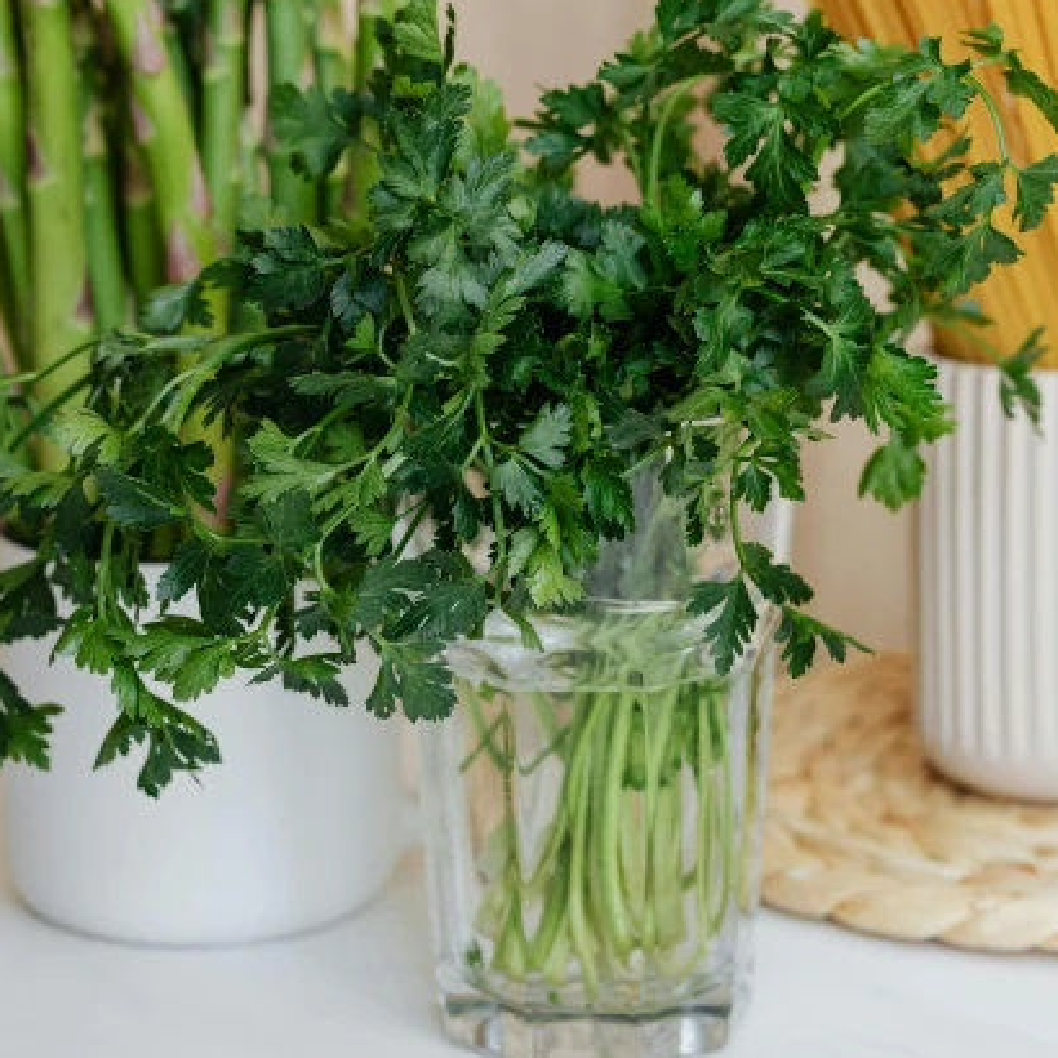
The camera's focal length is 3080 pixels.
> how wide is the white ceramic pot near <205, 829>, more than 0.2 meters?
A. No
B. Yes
A.
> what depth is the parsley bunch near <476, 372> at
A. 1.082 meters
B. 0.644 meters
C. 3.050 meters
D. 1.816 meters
B.
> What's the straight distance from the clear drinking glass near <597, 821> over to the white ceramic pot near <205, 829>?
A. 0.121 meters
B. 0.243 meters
A.
